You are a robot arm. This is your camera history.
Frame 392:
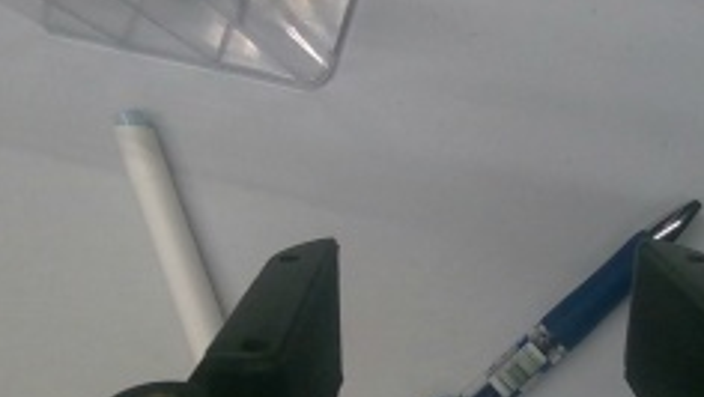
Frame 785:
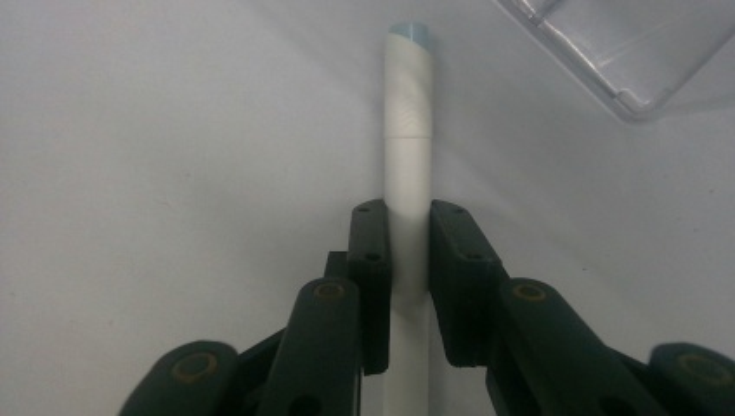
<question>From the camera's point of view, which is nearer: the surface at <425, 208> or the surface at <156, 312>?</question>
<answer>The surface at <425, 208>.</answer>
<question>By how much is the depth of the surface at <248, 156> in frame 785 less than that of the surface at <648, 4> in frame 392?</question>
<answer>7.8 centimeters.</answer>
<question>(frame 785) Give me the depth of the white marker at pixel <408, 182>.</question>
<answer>8.4 centimeters.</answer>
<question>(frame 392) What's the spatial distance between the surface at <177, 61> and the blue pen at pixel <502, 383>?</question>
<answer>15.9 centimeters.</answer>
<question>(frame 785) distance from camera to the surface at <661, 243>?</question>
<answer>10.5 centimeters.</answer>
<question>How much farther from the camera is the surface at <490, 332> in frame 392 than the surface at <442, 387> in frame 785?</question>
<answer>7.3 centimeters.</answer>
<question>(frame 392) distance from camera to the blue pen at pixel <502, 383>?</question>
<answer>17.3 centimeters.</answer>
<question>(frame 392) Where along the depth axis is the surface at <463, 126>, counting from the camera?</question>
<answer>20.0 centimeters.</answer>
